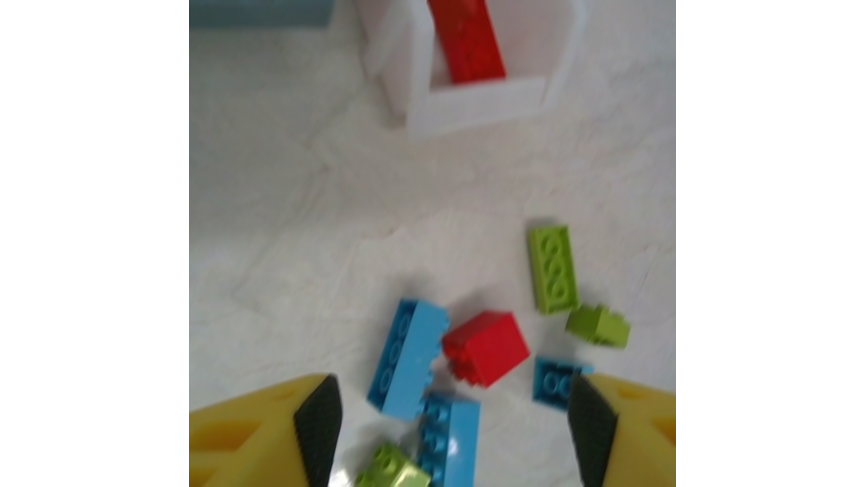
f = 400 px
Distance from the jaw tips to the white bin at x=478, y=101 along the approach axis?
7.4 in.
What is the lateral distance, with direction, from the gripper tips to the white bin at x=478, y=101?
0.6 in right.
